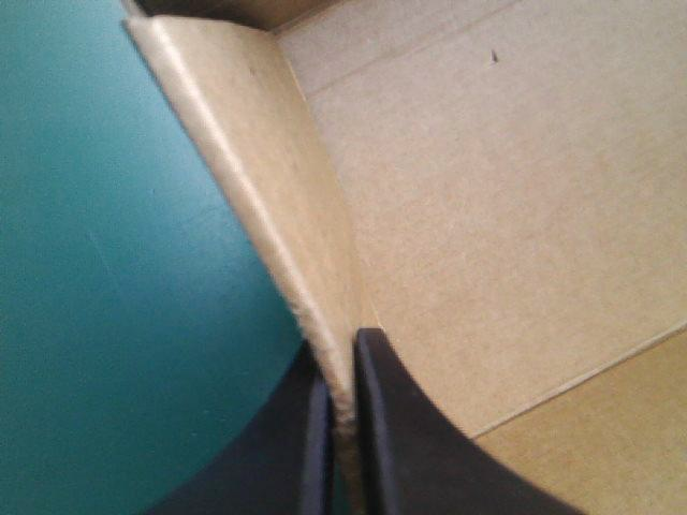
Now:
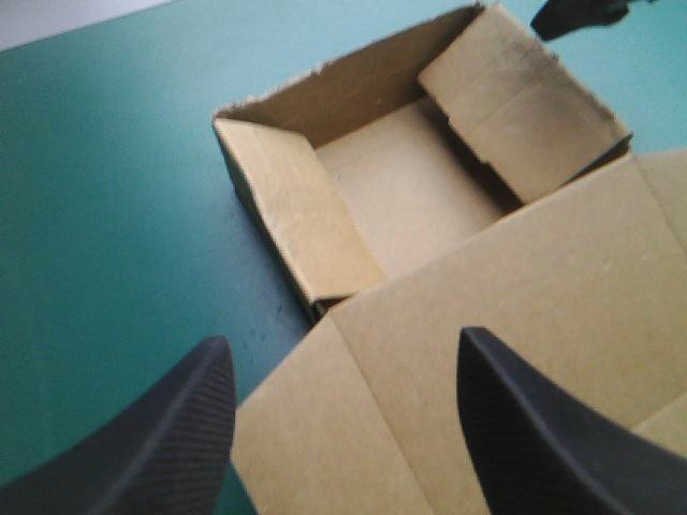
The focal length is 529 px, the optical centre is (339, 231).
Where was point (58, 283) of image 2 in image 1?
out of view
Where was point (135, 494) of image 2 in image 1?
on the gripper
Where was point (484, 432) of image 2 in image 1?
on the gripper
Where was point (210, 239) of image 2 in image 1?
[136, 257]
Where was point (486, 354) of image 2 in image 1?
on the gripper
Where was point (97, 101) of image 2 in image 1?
out of view
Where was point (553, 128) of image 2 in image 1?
out of view
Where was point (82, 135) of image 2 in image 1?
out of view
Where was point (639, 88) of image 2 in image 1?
out of view
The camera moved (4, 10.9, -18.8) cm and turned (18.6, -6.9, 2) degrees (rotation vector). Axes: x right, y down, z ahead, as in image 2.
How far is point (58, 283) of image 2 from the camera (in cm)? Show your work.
In image 1: out of view, so can't triangulate
Depth by eye ≈ 46.1 cm
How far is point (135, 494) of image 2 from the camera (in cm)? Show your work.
In image 1: it moves with the camera, so can't triangulate
Depth by eye ≈ 6.8 cm
